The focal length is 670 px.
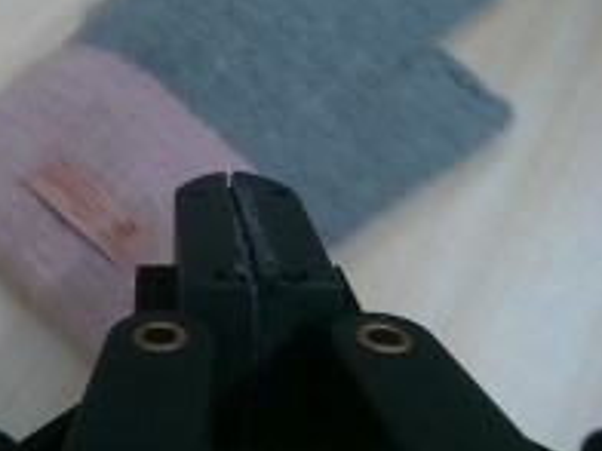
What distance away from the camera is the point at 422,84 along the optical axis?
0.174m

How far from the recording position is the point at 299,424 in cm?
8.1

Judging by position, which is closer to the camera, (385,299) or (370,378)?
(370,378)

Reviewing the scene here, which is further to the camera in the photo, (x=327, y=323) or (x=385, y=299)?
(x=385, y=299)

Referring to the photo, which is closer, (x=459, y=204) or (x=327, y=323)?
(x=327, y=323)

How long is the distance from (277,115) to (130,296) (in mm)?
58

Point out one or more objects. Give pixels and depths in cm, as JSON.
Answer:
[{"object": "glove", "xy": [259, 50], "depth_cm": 16.8}]

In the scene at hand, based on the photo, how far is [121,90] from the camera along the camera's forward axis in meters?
0.148

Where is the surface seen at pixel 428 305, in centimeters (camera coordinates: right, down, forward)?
(2.8, 1.8, 16.4)

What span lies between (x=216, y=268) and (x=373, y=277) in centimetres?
8.7

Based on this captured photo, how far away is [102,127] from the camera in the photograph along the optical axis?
143mm

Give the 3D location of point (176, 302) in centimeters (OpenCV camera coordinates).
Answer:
(-1.6, 1.0, 8.6)

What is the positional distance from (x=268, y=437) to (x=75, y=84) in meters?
0.098

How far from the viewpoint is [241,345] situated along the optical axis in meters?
0.079

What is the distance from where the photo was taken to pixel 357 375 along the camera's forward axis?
6.8 centimetres

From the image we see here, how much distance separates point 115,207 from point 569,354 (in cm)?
10.8

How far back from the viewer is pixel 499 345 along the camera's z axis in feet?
0.538

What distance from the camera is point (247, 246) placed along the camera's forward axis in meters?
0.087
